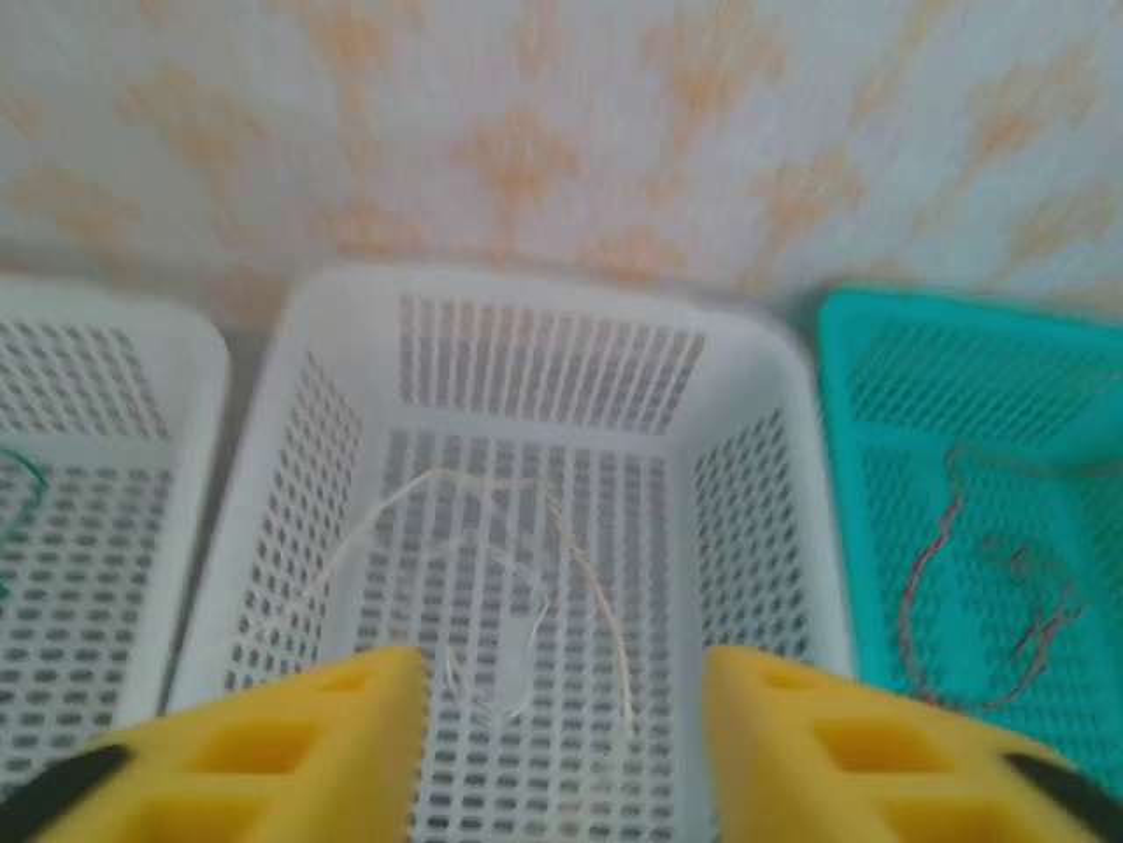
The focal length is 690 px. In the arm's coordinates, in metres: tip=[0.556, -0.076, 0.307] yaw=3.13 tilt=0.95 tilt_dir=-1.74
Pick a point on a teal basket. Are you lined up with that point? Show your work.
Teal basket: at (925, 373)
Going straight down, the gripper lands at: (452, 754)
Offset right in the picture ≈ 0.279 m
Offset up in the picture ≈ 0.212 m
Picture right, in the arm's axes = (cos(yaw), sin(yaw)) = (cos(3.13), sin(3.13)) = (-1.000, 0.012)
Picture up, in the arm's axes = (-sin(yaw), cos(yaw)) = (-0.012, -1.000)
Move = offset right × picture right + offset up × picture up = 0.279 × (-1.000, 0.012) + 0.212 × (-0.012, -1.000) = (-0.282, -0.209) m
Goal = tip + move = (0.556, -0.076) + (-0.282, -0.209) = (0.274, -0.285) m
Distance to move = √((-0.282)² + (-0.209)²) = 0.351 m
Lined up (within 0.02 m)? 0.351 ≥ 0.02, so no
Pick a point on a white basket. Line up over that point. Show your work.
White basket: at (669, 413)
Going straight down, the gripper lands at: (452, 754)
Offset right in the picture ≈ 0.117 m
Offset up in the picture ≈ 0.184 m
Picture right, in the arm's axes = (cos(yaw), sin(yaw)) = (cos(3.13), sin(3.13)) = (-1.000, 0.012)
Picture up, in the arm's axes = (-sin(yaw), cos(yaw)) = (-0.012, -1.000)
Move = offset right × picture right + offset up × picture up = 0.117 × (-1.000, 0.012) + 0.184 × (-0.012, -1.000) = (-0.119, -0.183) m
Goal = tip + move = (0.556, -0.076) + (-0.119, -0.183) = (0.437, -0.259) m
Distance to move = √((-0.119)² + (-0.183)²) = 0.218 m
Lined up before moving (within 0.02 m)? 0.218 ≥ 0.02, so no
